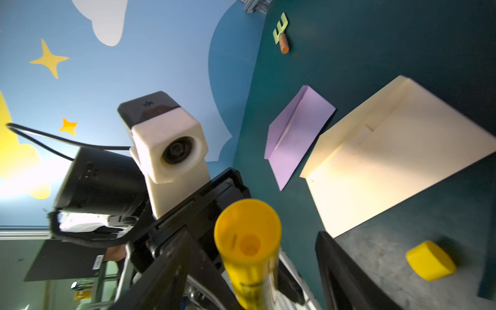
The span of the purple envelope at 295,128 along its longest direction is 212 millimetres.
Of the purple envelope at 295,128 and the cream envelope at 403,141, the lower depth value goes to the cream envelope.
